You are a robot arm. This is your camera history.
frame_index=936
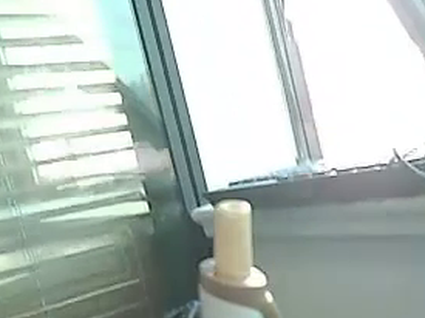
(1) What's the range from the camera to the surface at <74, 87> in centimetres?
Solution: 68.7 cm
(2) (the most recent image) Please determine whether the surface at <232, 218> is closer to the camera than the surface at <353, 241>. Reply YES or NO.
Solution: YES
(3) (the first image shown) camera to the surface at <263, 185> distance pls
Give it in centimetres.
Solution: 59.0 cm
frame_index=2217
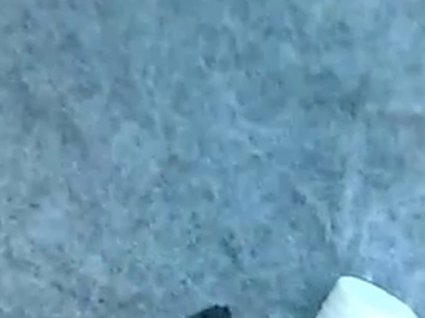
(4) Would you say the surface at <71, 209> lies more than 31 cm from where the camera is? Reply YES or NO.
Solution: NO
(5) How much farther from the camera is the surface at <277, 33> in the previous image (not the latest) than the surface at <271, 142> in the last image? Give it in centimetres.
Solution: 61.0 cm
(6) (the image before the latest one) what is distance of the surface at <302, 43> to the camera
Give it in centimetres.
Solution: 78.7 cm
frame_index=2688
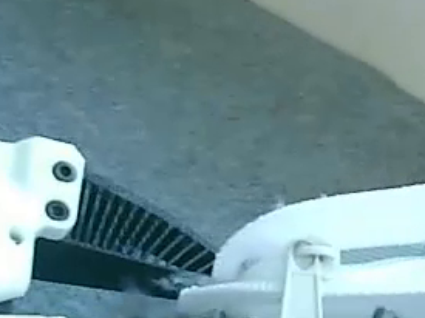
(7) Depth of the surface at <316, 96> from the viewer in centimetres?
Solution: 55.6 cm
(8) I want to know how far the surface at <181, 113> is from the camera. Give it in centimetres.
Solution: 51.4 cm
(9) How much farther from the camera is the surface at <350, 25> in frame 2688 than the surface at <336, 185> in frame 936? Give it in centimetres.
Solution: 7.9 cm
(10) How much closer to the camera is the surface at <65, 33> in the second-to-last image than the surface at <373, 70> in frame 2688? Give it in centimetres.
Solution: 43.3 cm
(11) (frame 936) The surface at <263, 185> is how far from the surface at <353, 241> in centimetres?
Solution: 8.9 cm
